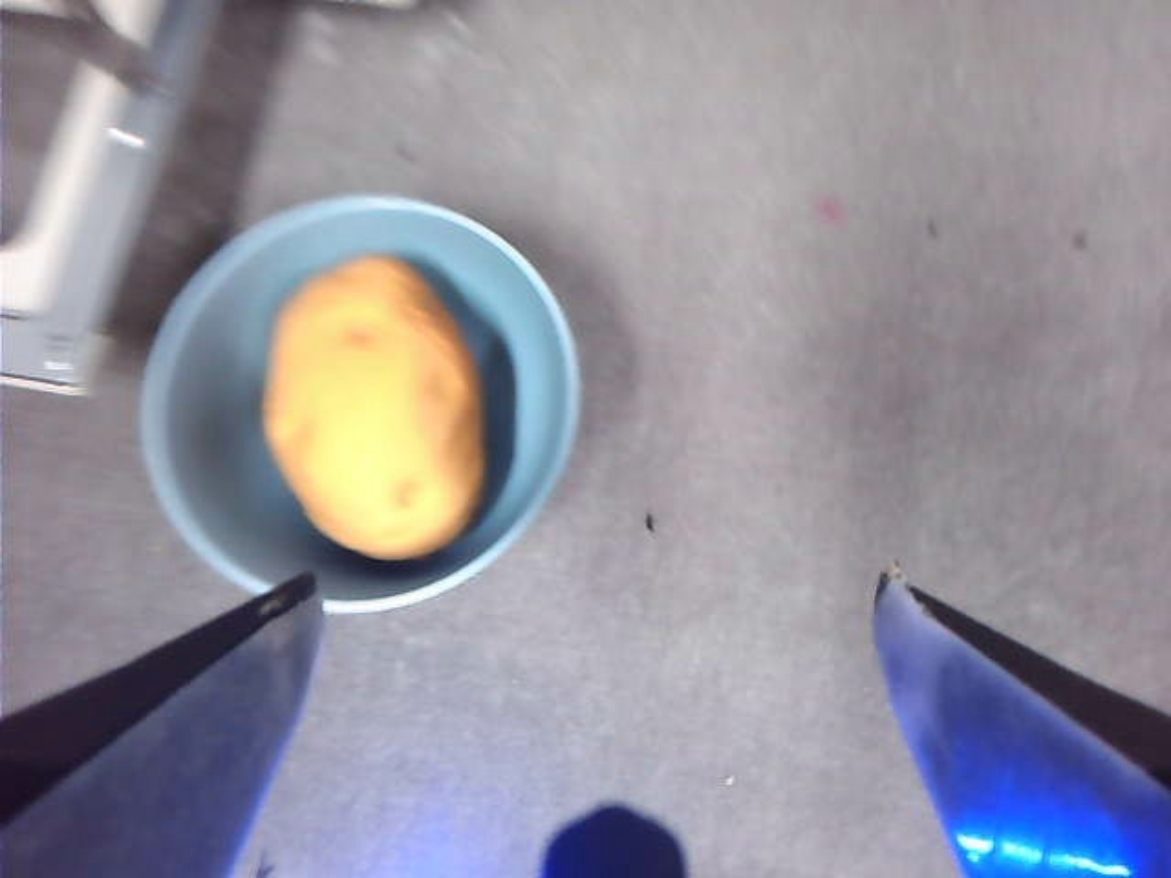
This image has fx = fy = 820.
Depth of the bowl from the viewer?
Approx. 247 mm
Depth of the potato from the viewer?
Approx. 237 mm
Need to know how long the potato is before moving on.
Approx. 92 mm
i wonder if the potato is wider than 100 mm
No
